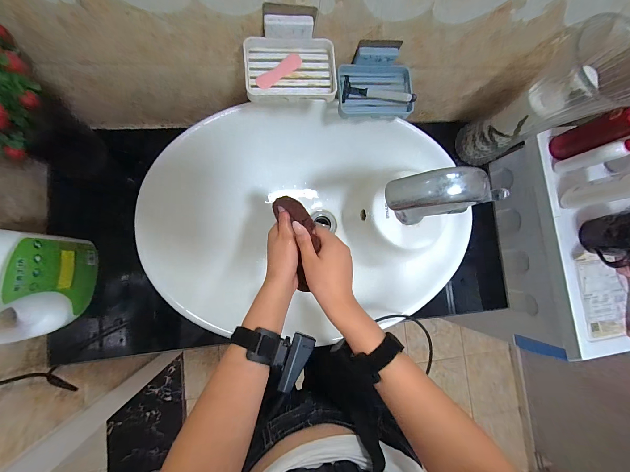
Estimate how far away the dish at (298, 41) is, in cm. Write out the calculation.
Edge pixels: (290, 4), (290, 101)
Real size ~ 13.3 cm
Size in the image = 101 - 4 = 97 px
Focal length ~ 270 px
Distance = focal length * real size / size in the image = 270 * 13.3 / 97 = 37.0 cm
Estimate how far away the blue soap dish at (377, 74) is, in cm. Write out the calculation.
Edge pixels: (337, 97), (416, 97)
Real size ~ 12.9 cm
Size in the image = 416 - 337 = 79 px
Distance = focal length * real size / size in the image = 270 * 12.9 / 79 = 44.1 cm
